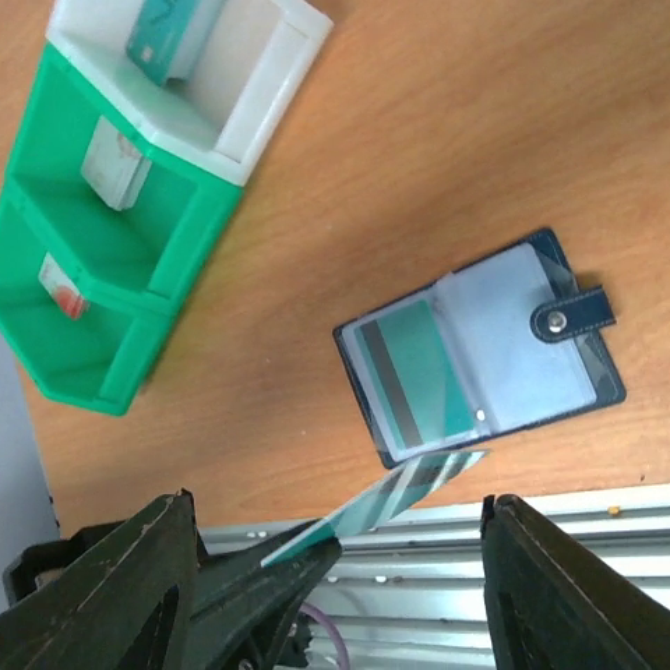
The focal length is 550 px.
- the card holder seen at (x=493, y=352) left or right of hand: Right
- the card holder approach depth from the fingertips: 211 mm
